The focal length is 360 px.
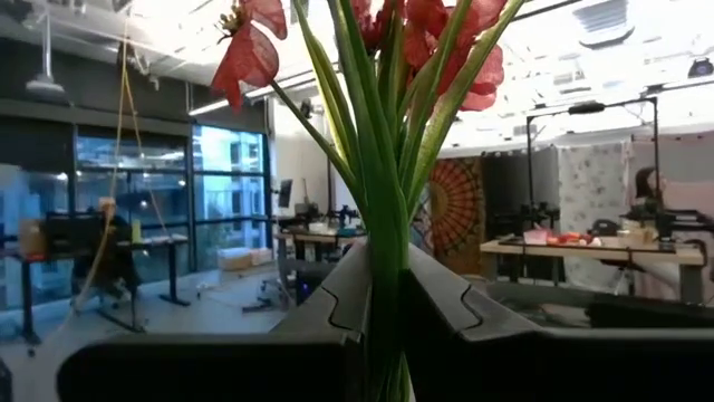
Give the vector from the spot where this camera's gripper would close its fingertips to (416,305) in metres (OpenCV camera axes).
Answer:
(0.003, 0.006, -0.028)

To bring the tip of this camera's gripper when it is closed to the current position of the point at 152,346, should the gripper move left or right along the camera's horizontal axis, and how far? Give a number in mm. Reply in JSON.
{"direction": "left", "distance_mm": 30}

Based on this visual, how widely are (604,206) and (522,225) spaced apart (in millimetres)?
1848

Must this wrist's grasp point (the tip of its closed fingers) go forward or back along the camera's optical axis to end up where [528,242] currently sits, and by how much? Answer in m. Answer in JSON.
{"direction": "forward", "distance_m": 2.463}

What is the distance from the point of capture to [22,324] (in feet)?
10.761

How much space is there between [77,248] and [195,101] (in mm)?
2438

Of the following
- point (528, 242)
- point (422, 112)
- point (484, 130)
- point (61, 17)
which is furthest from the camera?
point (484, 130)

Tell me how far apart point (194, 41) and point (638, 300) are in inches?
180.08

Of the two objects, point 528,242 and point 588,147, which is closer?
point 528,242

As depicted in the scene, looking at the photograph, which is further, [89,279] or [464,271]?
[464,271]

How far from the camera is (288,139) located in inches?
212.77

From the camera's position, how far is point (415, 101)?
0.301ft

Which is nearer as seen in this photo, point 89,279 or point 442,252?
point 89,279

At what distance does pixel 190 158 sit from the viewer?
484.3 cm

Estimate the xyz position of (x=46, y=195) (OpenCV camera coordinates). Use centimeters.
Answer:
(-319.7, -1.3, 371.3)

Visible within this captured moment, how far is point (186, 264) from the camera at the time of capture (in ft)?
15.505

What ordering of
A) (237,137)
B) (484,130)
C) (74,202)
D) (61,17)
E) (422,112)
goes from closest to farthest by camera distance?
1. (422,112)
2. (61,17)
3. (74,202)
4. (484,130)
5. (237,137)

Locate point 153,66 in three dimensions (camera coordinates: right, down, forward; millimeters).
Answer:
(-2488, -1613, 4438)

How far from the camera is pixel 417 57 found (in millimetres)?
93

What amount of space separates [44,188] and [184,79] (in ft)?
6.824

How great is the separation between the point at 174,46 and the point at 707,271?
5.095m

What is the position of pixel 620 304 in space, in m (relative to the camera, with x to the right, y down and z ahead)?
(1.534, 0.617, 2.069)

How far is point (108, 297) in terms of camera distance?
375.5 cm

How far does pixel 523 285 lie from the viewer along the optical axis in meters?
2.611

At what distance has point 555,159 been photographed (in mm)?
4073

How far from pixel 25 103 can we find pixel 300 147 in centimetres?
305.9

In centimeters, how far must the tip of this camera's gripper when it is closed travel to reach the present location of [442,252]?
516.4
